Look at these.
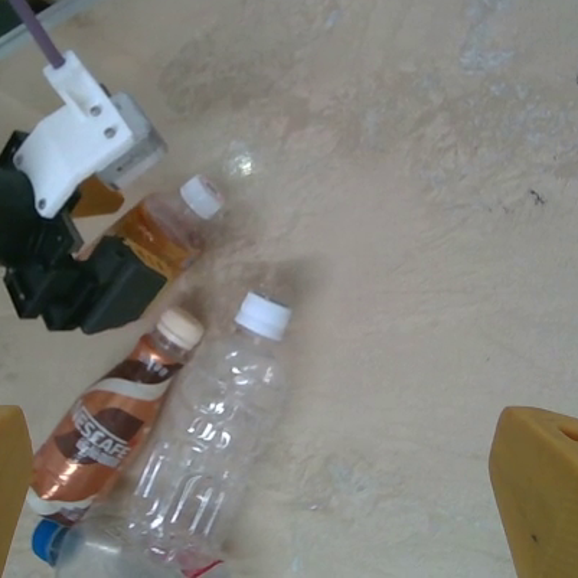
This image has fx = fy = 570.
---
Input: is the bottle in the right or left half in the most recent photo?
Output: left
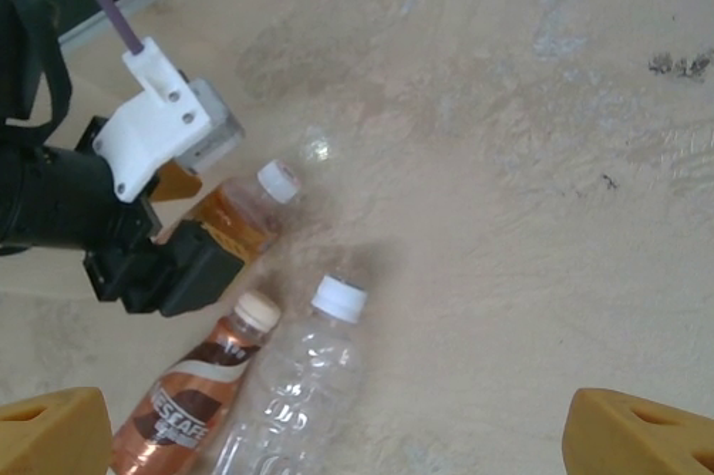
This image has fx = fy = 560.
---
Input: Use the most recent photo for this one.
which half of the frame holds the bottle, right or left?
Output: left
